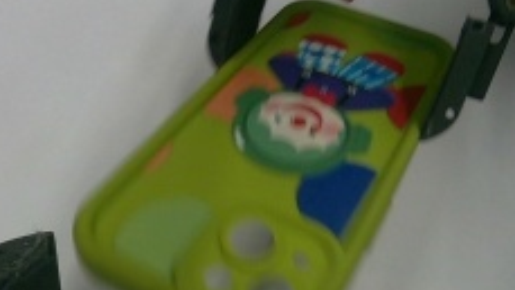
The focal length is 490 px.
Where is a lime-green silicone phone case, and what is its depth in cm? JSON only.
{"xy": [226, 228], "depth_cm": 13.9}
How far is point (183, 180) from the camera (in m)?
0.15
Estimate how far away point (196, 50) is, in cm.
31.0
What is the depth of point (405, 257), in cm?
23.1
